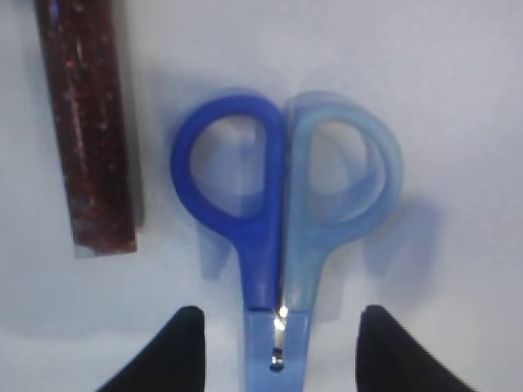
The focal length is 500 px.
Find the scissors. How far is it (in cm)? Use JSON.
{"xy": [281, 276], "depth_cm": 12.6}
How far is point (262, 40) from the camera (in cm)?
10.8
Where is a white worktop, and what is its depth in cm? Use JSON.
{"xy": [498, 103], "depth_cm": 11.4}
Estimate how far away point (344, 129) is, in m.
0.116
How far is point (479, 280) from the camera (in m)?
0.135
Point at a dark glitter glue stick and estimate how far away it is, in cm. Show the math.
Pixel: (86, 111)
Opposite edges: (55, 118), (121, 111)
Apparent size = sqrt((121 - 55)^2 + (118 - 111)^2) = 66 px
Actual size: about 1.3 cm
Depth = focal length * actual size / apparent size = 500 * 1.3 / 66 = 9.8 cm
